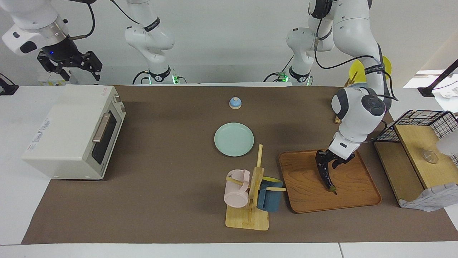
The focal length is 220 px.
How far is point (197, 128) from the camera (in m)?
1.08
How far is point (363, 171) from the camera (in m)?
0.95
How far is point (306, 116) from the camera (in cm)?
112.7
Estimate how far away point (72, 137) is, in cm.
78.9
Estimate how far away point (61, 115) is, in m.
0.84
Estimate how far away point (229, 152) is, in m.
1.00
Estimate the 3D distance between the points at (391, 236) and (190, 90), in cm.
109.9
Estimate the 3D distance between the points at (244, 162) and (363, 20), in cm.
66.5
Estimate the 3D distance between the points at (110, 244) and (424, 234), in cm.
114.5
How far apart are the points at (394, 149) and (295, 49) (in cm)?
67.3
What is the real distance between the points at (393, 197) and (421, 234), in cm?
14.3
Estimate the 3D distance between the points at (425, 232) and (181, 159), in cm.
99.1
